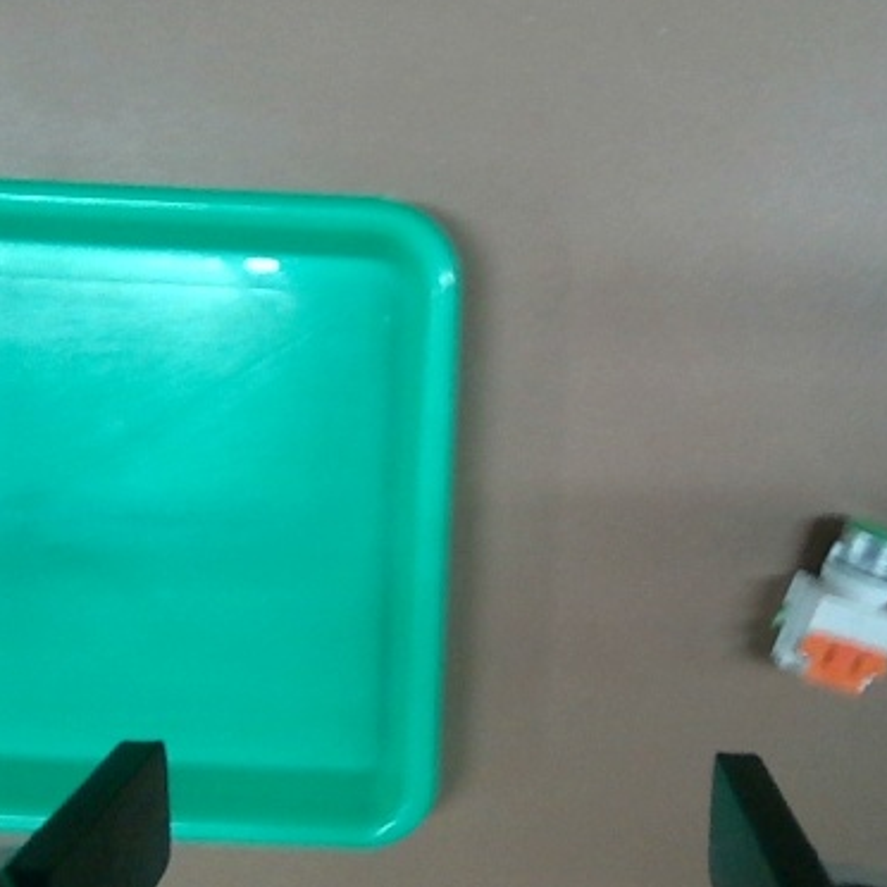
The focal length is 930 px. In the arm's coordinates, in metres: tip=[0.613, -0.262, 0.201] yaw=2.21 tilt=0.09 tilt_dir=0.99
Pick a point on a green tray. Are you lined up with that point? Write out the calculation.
Green tray: at (91, 456)
Spot straight below the gripper: (456, 524)
Offset right in the image ≈ -0.140 m
Offset up in the image ≈ 0.032 m
Image right, in the arm's axes = (cos(yaw), sin(yaw)) = (cos(2.21), sin(2.21)) = (-0.597, 0.803)
Image up, in the arm's axes = (-sin(yaw), cos(yaw)) = (-0.803, -0.597)
Move = offset right × image right + offset up × image up = -0.140 × (-0.597, 0.803) + 0.032 × (-0.803, -0.597) = (0.058, -0.132) m
Goal = tip + move = (0.613, -0.262) + (0.058, -0.132) = (0.671, -0.394) m
Distance to move = √(0.058² + (-0.132)²) = 0.144 m
Lined up (within 0.02 m)? 0.144 ≥ 0.02, so no
